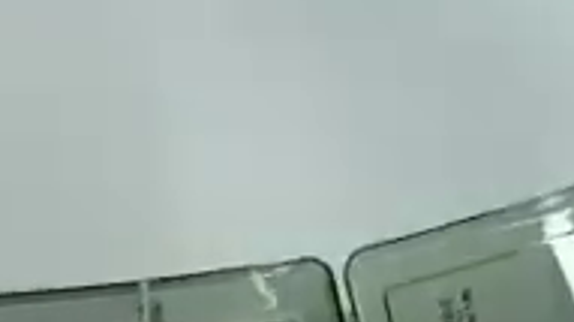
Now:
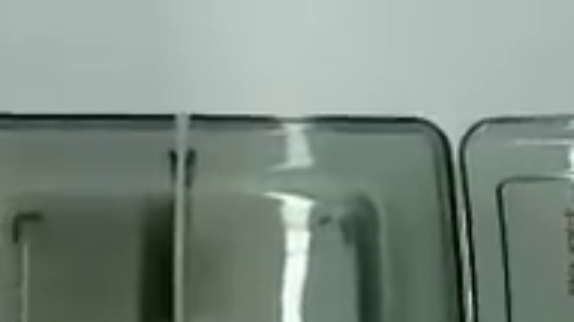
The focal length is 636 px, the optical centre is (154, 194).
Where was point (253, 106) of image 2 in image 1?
[196, 264]
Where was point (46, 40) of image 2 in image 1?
[44, 240]
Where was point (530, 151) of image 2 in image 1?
[404, 263]
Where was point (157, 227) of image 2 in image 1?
out of view
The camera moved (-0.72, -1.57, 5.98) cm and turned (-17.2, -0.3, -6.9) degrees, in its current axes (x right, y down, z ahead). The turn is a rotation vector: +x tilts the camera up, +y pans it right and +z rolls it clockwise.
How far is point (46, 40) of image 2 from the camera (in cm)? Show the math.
In image 1: (44, 240)
Lens distortion: small
Without the rotation = (44, 240) rotated by (17.2, 0.3, 6.9) degrees = (51, 33)
Shift in y = 33 - 40 = -7 px, too small to triangulate
Estimated depth ≈ 18.9 cm
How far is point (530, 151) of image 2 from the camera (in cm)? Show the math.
In image 1: (404, 263)
Lens distortion: too large to triangulate
Estimated depth ≈ 13.0 cm
